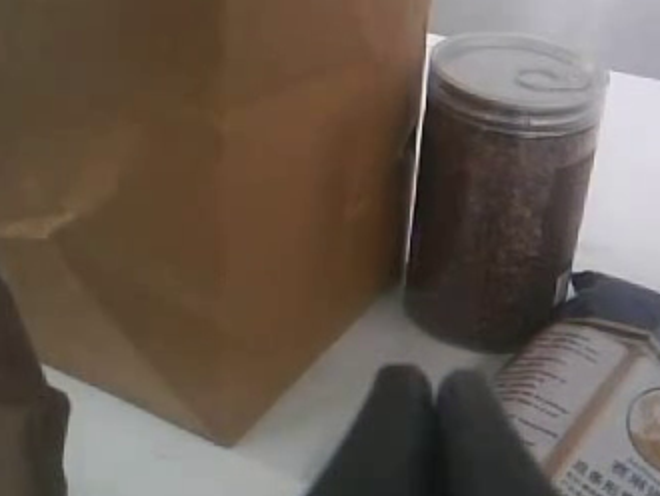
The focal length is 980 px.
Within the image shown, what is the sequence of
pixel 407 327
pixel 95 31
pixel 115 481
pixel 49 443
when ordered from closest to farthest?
1. pixel 49 443
2. pixel 95 31
3. pixel 115 481
4. pixel 407 327

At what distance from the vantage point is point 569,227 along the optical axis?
40.9cm

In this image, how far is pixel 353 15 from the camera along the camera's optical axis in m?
0.347

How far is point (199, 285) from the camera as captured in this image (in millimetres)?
338

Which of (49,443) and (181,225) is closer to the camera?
(49,443)

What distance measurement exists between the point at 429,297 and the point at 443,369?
3.3 cm

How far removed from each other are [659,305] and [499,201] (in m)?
0.086

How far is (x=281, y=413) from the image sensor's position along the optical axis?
395mm

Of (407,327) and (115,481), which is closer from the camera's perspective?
(115,481)

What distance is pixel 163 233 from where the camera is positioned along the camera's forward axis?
0.334 metres

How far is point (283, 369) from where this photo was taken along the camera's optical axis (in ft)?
1.308

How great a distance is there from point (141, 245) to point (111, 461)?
0.083m

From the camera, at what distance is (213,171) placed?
0.312m

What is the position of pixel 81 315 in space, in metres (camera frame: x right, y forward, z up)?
(-0.093, 0.388, -0.025)

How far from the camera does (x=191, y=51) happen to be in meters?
0.288

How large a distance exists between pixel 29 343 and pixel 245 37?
11.9 cm

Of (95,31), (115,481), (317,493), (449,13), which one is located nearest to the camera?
(317,493)

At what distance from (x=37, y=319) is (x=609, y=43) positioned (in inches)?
21.16

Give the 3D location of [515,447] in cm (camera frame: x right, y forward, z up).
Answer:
(1.8, 9.6, -1.9)

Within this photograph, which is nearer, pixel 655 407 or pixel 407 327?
pixel 655 407

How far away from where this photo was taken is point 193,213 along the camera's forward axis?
0.321 metres

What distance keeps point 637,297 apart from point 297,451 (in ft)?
0.514

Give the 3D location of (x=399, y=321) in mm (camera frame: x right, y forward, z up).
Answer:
(31, 450, -33)
